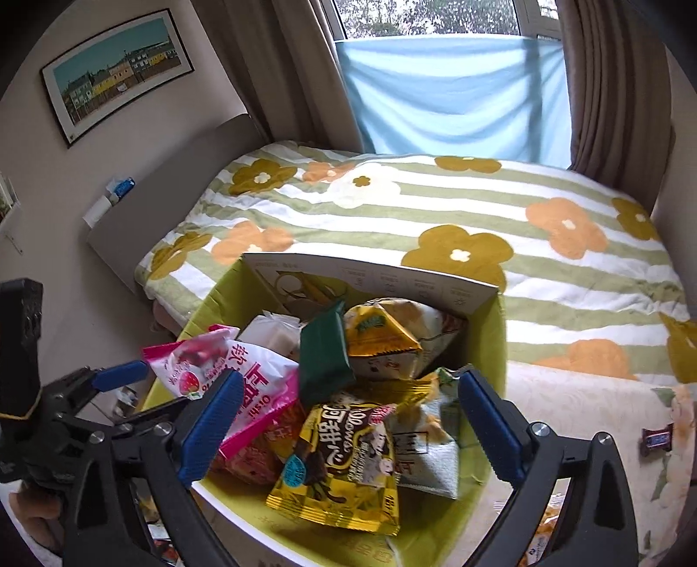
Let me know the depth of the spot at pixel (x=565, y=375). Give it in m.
Approx. 0.233 m
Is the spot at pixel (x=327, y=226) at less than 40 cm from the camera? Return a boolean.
False
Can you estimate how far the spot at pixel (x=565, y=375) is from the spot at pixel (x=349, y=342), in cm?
Approx. 27.3 cm
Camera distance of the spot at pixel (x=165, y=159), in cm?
Approx. 86.5 cm
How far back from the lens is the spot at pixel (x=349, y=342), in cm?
Approx. 18.6 cm
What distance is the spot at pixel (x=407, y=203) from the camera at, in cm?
Approx. 78.3 cm
